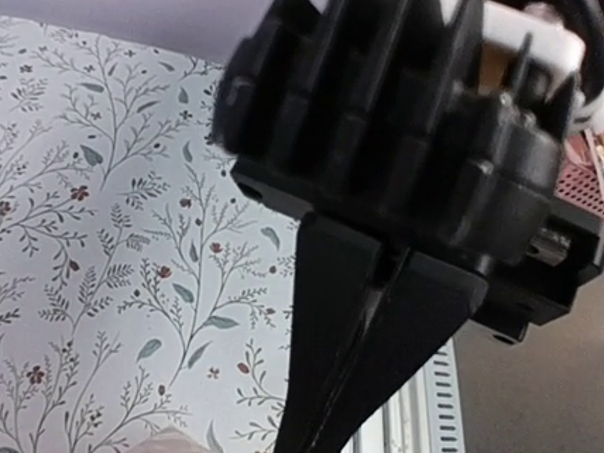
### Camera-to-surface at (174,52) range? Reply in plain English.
Maybe 59.5 cm.

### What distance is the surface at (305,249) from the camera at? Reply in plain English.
Looks like 11.4 cm.

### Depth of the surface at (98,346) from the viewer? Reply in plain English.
I'd estimate 34.9 cm.

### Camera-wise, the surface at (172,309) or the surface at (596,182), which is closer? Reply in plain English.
The surface at (172,309) is in front.

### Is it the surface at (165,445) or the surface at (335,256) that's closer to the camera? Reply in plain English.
That's the surface at (335,256).

